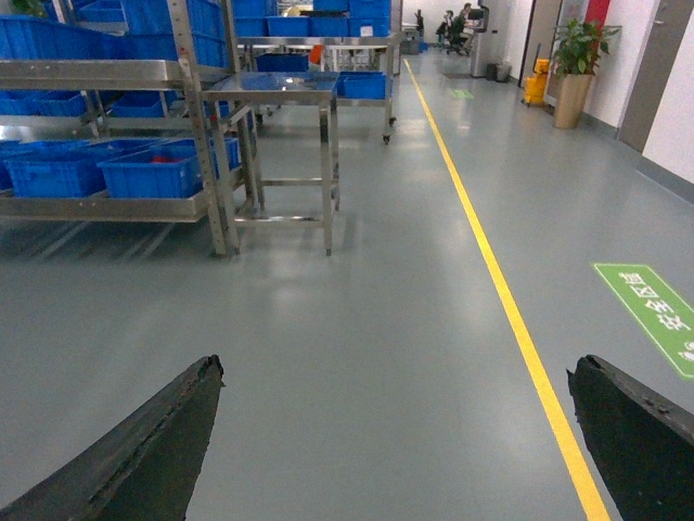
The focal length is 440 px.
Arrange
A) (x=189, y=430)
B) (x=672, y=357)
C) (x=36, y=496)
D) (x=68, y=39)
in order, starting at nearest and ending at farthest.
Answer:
(x=36, y=496), (x=189, y=430), (x=672, y=357), (x=68, y=39)

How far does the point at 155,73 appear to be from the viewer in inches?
63.13

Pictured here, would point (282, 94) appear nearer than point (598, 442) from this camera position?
No

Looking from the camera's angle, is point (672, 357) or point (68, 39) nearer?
point (672, 357)

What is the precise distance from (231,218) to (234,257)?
0.205 m

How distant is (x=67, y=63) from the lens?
159.6 centimetres

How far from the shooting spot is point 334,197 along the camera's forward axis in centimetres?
245.1

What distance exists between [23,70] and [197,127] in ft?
2.047

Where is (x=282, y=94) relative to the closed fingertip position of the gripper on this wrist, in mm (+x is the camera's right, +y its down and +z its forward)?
(-304, -742, 1689)

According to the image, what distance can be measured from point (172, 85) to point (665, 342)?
2.123 m

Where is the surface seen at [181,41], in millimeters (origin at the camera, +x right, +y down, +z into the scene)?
(-659, -872, 1660)

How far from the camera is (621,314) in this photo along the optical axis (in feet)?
5.848

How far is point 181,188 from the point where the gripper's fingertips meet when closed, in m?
1.972

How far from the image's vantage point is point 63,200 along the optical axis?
1.889m

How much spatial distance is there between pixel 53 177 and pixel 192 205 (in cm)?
63.4

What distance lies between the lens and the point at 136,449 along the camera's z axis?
69 mm

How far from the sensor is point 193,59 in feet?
5.636

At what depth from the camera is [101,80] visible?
1619mm

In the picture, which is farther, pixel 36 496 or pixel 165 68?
pixel 165 68

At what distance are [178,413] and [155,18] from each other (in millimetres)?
2389

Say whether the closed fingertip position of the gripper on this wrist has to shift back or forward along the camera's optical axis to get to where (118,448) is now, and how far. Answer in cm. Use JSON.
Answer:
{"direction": "back", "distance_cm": 3.2}

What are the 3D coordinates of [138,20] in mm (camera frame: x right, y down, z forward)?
(-986, -1142, 1983)

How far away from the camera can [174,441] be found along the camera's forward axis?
77mm

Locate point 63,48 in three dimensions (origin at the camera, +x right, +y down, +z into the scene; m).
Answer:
(-1.197, -0.913, 1.791)

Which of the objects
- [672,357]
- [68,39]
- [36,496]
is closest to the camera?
[36,496]

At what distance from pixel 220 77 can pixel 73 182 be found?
83.2 centimetres

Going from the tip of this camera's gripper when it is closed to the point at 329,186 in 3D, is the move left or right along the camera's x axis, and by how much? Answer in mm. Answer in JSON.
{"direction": "left", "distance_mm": 123}
